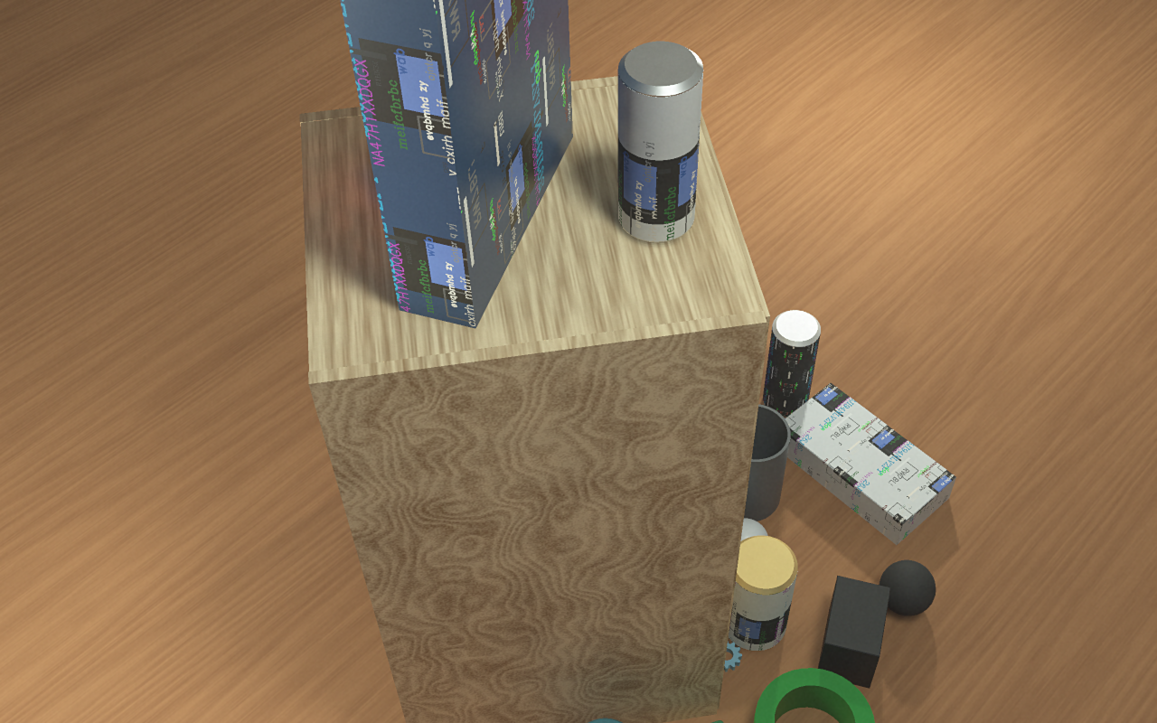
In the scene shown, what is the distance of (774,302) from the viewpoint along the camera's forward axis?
1.657 metres

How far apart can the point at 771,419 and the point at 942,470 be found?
0.198m

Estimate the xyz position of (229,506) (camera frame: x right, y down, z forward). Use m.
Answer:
(-0.390, 0.162, 1.479)

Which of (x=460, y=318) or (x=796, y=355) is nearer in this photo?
(x=460, y=318)

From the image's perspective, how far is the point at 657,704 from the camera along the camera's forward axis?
1270 mm

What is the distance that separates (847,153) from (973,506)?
23.11 inches

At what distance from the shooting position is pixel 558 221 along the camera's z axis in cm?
92.5

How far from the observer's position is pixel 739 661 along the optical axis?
133.5cm

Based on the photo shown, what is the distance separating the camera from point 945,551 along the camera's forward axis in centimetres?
142.0

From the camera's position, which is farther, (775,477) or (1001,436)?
(1001,436)

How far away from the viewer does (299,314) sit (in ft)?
5.456

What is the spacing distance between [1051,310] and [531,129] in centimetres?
98.2

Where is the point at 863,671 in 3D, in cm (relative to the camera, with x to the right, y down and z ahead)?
(27.9, 30.3, 129.8)

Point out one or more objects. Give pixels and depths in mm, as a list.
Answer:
- can (762, 593): 1259 mm

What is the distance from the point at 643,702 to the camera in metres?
1.262

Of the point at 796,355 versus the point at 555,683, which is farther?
the point at 796,355

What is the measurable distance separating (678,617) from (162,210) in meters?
1.010

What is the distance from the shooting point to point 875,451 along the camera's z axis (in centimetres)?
145.5
